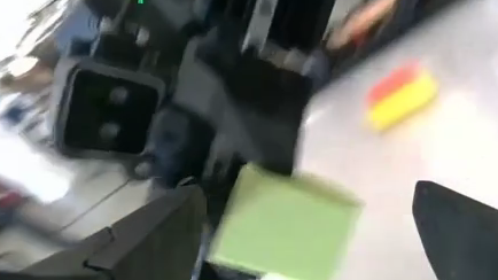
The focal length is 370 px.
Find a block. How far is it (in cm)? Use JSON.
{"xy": [286, 224], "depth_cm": 11.0}
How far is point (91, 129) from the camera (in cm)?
18.2
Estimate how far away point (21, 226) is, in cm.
377.1
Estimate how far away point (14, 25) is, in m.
4.185
